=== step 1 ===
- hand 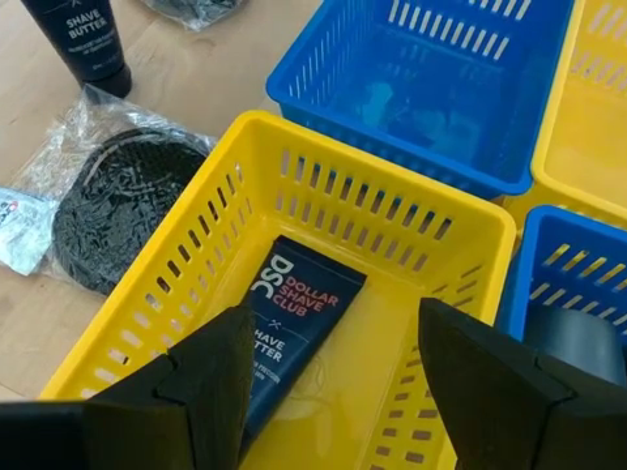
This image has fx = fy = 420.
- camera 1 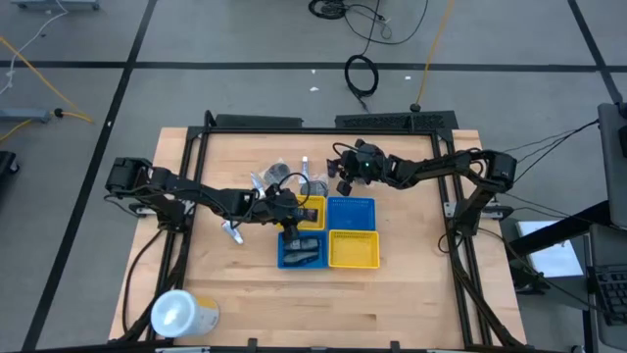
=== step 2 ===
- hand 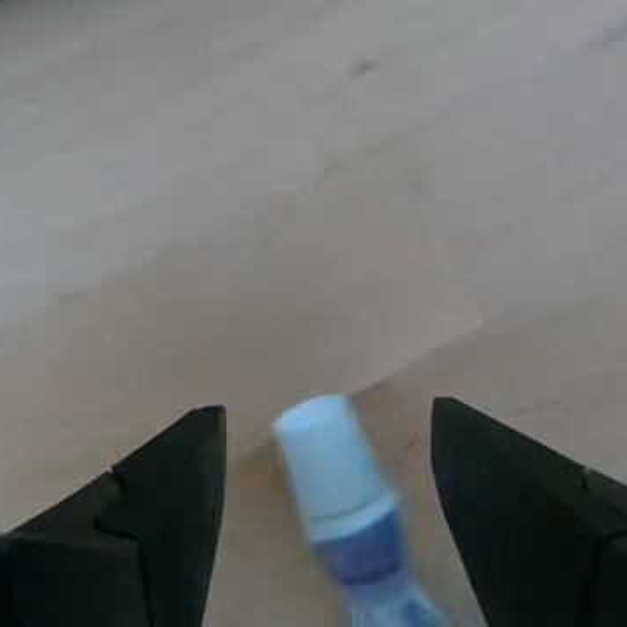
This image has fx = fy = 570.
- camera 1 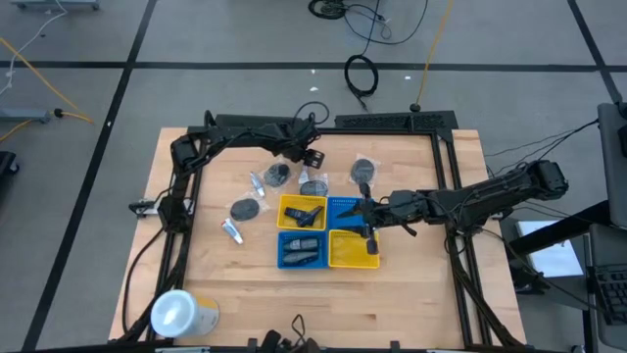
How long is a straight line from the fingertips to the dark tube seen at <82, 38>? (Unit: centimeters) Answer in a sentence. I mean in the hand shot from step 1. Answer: The Euclidean distance from the gripper fingertips to the dark tube seen at <82, 38> is 19 cm.
